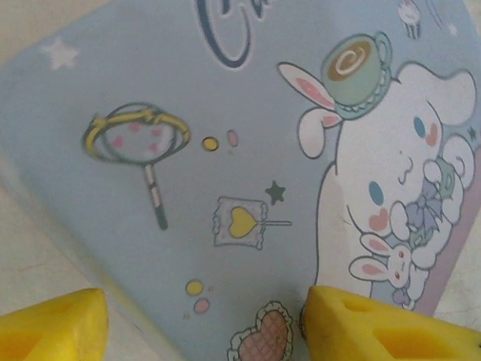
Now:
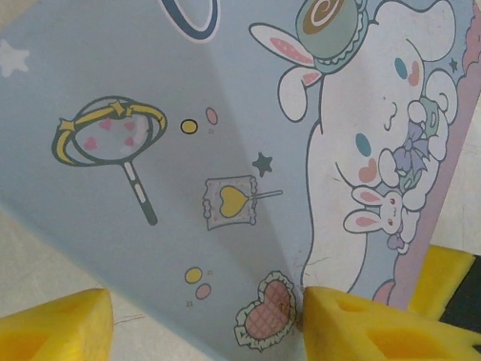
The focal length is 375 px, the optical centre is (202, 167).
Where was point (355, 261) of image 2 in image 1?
hidden
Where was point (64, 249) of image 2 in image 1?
moved
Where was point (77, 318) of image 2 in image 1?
on the gripper
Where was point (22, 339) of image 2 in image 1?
on the gripper
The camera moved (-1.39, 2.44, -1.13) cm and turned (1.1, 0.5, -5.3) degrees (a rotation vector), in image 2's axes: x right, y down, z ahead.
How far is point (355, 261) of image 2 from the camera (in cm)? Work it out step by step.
Match in image 1: hidden, so can't triangulate
Depth ~ 10.8 cm
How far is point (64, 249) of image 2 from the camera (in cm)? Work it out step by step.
Match in image 1: it moved, so can't triangulate
Depth ~ 7.6 cm
